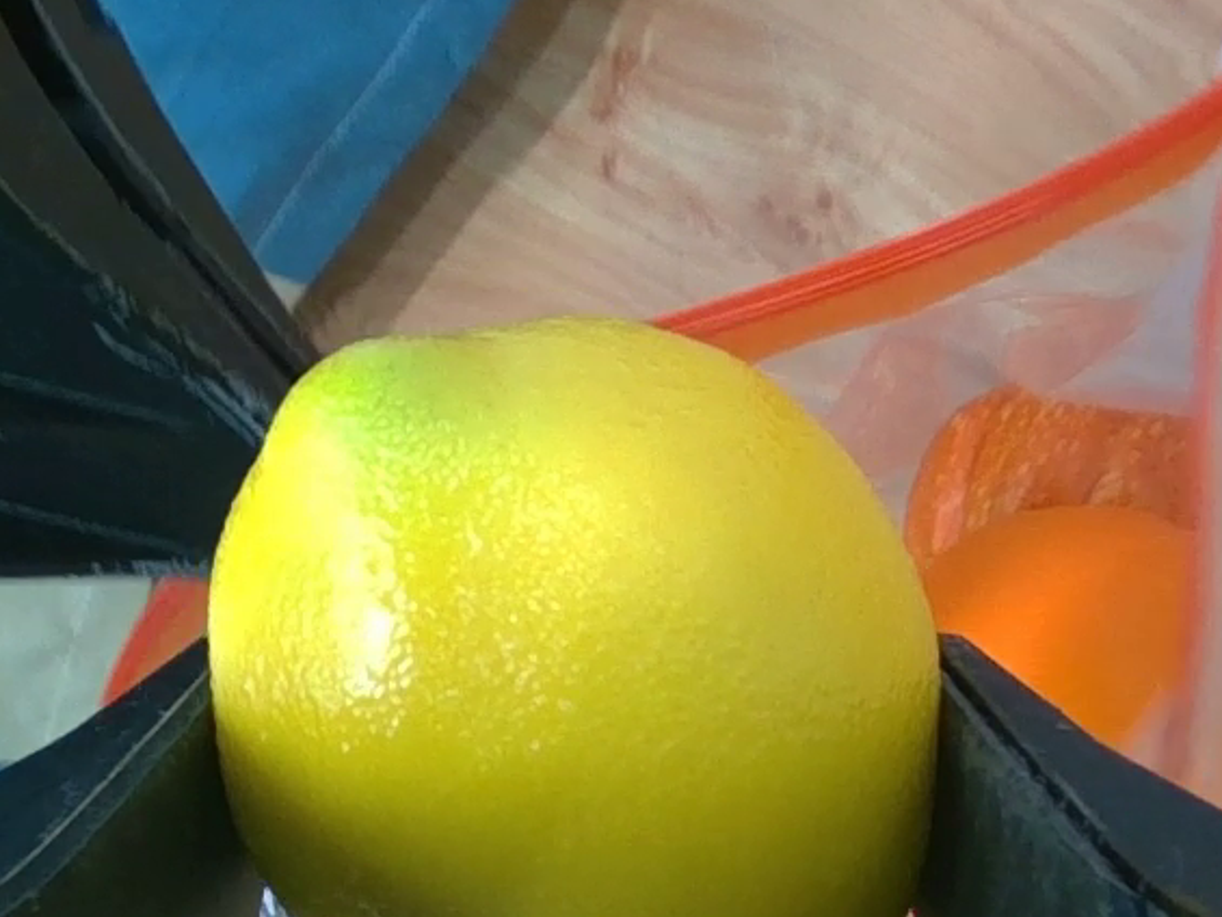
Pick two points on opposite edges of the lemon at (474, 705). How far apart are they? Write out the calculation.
Real size ≈ 6.1 cm
Endpoints: (213, 705), (937, 705)
Size in the image = 937 − 213 = 724 px
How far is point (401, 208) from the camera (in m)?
0.494
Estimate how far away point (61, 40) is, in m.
0.143
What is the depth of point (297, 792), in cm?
11.1
